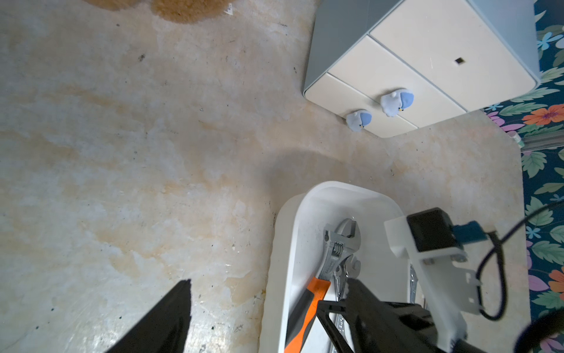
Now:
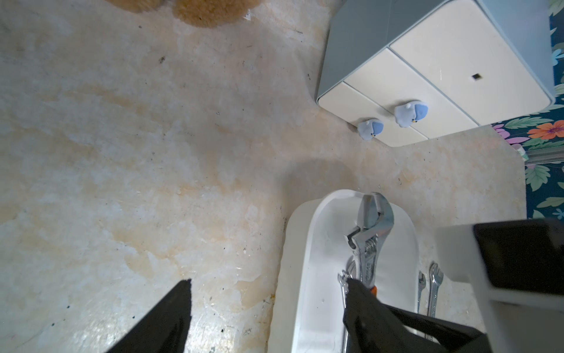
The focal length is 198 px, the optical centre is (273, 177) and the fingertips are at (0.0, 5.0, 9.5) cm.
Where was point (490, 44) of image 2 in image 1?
[470, 27]
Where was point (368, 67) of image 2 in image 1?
[350, 56]
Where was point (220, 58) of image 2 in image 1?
[202, 54]
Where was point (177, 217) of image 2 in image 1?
[162, 215]
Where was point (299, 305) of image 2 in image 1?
[286, 300]
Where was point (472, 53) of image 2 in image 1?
[454, 37]
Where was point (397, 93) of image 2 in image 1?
[383, 82]
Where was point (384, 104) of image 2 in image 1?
[370, 94]
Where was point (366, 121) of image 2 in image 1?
[354, 113]
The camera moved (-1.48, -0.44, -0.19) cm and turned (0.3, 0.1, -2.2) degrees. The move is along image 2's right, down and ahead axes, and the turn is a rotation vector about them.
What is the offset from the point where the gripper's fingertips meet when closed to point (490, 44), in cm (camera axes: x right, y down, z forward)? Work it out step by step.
In image 1: (470, 27)
Lens distortion: small
Corrected for the turn = (470, 27) rotated by (-0.3, -0.1, 2.2) degrees = (474, 36)
Disparity in x = 474 - 490 = -16 px
Pixels from centre = 474 - 273 = 201 px
Depth = (focal length · move right - pixels from centre · move ahead) / disparity = (198 · (-1.48) - 201 · (-0.19)) / (-16) = (-293.04 - (-38.19)) / (-16) = -254.85 / (-16) = 15.9 cm
Right of the camera ≈ 17.5 cm
Down from the camera ≈ -10.0 cm
Offset = (right, down, depth) - fingertips = (17.5, -10.0, 15.9) - (0.0, 5.0, 9.5) = (17.5, -15.0, 6.4) cm
Would the fingertips close on that exact spot? no
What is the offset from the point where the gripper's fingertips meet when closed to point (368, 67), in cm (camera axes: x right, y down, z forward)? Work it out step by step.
In image 1: (350, 56)
Lens distortion: small
Corrected for the turn = (350, 56) rotated by (-0.3, -0.1, 2.2) degrees = (354, 61)
Disparity in x = 354 - 368 = -14 px
Pixels from centre = 354 - 273 = 81 px
Depth = (focal length · move right - pixels from centre · move ahead) / disparity = (198 · (-1.48) - 81 · (-0.19)) / (-14) = (-293.04 - (-15.39)) / (-14) = -277.65 / (-14) = 19.8 cm
Right of the camera ≈ 9.6 cm
Down from the camera ≈ -10.3 cm
Offset = (right, down, depth) - fingertips = (9.6, -10.3, 19.8) - (0.0, 5.0, 9.5) = (9.6, -15.3, 10.3) cm
Would the fingertips close on that exact spot? no
